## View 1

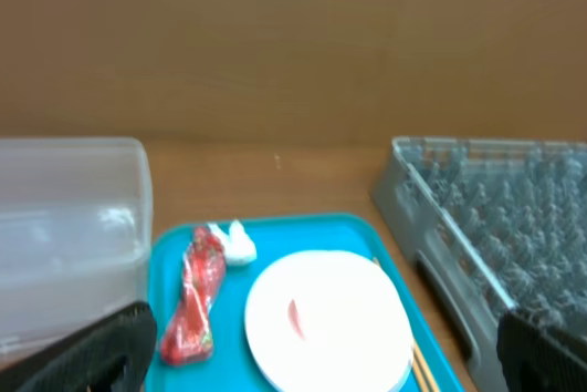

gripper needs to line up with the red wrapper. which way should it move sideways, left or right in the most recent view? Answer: left
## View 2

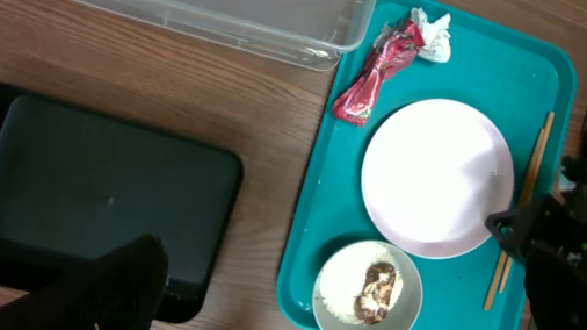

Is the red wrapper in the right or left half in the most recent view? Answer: right
